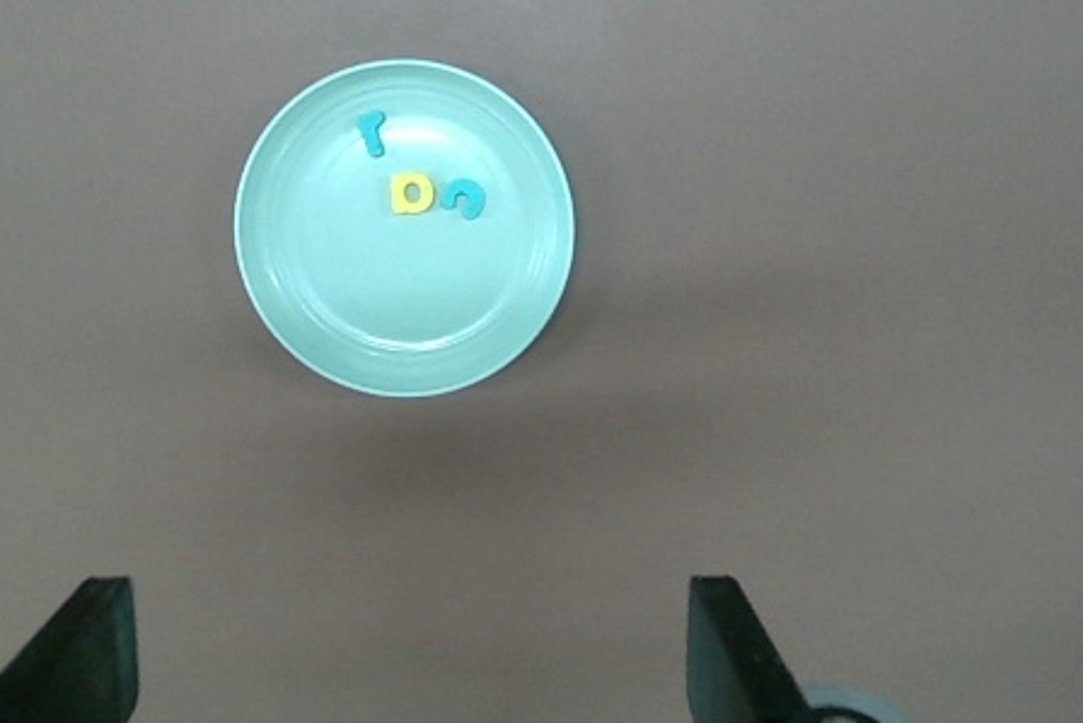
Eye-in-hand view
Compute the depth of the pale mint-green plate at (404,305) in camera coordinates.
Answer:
About 0.569 m.
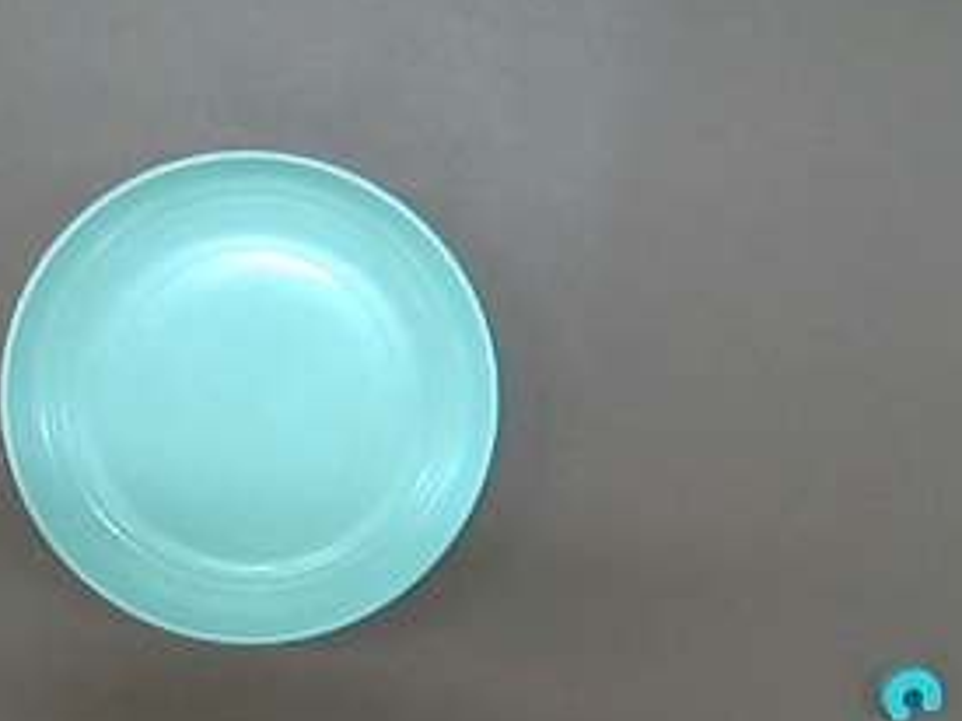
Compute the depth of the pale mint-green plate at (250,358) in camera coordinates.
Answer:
About 0.558 m.
